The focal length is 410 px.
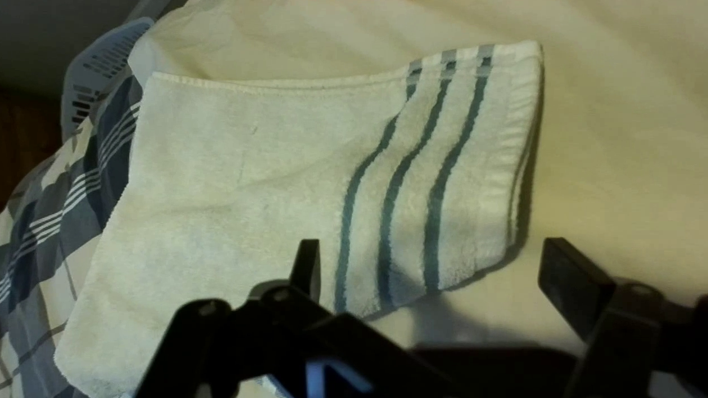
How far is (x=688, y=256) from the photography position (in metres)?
0.172

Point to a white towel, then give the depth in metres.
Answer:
(234, 210), 0.285 metres

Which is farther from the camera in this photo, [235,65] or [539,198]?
[235,65]

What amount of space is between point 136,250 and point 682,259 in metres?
0.345

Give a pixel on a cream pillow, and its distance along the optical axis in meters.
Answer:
(622, 149), 0.195 meters

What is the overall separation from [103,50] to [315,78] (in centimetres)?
154.9

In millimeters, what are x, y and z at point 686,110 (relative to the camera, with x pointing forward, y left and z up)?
(188, -152, 41)

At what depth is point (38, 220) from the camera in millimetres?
641

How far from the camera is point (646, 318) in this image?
0.097 meters

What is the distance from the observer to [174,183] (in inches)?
14.12

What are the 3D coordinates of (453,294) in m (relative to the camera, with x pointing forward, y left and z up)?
(0.215, -0.052, -0.050)

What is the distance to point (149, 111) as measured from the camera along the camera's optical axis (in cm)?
38.2

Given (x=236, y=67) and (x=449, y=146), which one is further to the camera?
(x=236, y=67)

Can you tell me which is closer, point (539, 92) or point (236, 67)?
point (539, 92)

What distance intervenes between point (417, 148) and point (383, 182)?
0.035 meters

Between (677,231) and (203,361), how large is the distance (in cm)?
19.3

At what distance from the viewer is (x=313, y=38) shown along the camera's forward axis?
32.5cm

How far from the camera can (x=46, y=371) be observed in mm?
598

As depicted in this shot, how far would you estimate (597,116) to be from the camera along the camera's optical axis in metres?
0.205
